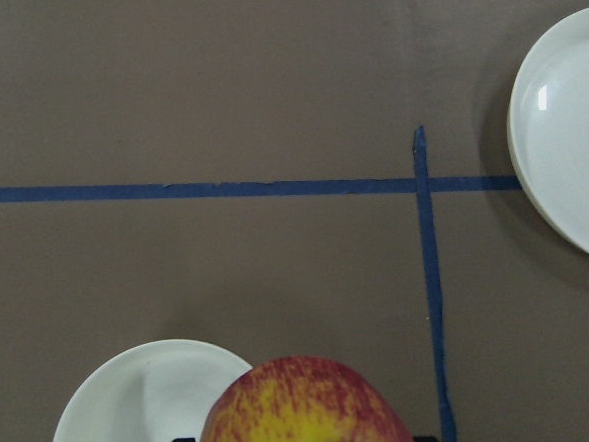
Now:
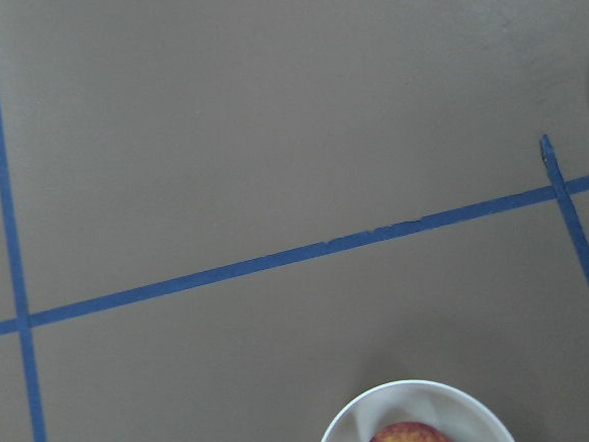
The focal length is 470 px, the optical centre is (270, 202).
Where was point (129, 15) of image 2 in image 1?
out of view
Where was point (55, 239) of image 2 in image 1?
out of view
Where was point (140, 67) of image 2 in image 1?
out of view
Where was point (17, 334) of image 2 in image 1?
out of view
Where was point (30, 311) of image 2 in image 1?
out of view
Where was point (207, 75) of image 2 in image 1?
out of view
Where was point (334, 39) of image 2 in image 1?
out of view
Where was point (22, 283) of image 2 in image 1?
out of view
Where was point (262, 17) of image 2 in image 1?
out of view
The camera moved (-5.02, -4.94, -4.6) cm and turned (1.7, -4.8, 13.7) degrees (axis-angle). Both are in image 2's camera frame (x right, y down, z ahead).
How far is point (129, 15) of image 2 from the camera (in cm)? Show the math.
In image 1: out of view, so can't triangulate
Estimated depth ~ 39.1 cm
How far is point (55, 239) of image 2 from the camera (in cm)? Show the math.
In image 1: out of view, so can't triangulate
Estimated depth ~ 36.5 cm
